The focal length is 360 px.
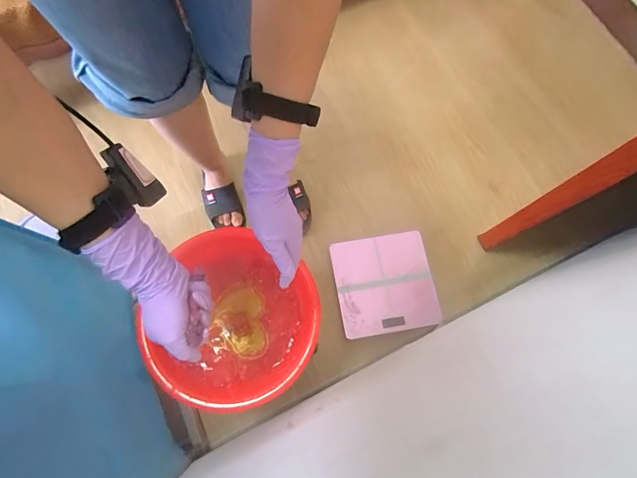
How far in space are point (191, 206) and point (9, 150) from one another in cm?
79.1

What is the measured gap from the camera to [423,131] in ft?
3.89

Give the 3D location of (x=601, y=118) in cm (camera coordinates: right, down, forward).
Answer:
(92.7, -39.5, 118.9)

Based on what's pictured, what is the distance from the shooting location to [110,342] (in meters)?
0.66

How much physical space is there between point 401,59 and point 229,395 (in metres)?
1.17

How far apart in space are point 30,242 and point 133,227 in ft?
0.95

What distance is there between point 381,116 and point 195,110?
627 mm

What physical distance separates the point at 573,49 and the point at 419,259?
0.93 metres

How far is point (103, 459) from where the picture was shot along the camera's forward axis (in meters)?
0.52

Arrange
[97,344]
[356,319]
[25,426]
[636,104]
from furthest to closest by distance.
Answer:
1. [636,104]
2. [356,319]
3. [97,344]
4. [25,426]

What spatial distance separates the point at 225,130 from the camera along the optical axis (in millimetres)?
1165

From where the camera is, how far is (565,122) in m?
1.21

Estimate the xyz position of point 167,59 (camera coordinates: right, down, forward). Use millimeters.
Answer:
(-238, -283, 572)

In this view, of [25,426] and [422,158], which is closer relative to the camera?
[25,426]

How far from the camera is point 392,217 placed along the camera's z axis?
3.445 feet

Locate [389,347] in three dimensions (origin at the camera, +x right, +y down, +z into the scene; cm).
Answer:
(18.4, 27.9, 93.6)

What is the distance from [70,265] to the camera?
0.60 metres

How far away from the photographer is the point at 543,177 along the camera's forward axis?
1.10 m

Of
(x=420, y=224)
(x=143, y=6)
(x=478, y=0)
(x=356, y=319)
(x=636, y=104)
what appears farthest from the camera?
(x=478, y=0)

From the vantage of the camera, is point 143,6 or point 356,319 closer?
point 143,6

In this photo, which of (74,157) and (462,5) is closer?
(74,157)

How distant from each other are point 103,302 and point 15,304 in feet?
0.70

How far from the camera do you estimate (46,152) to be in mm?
296
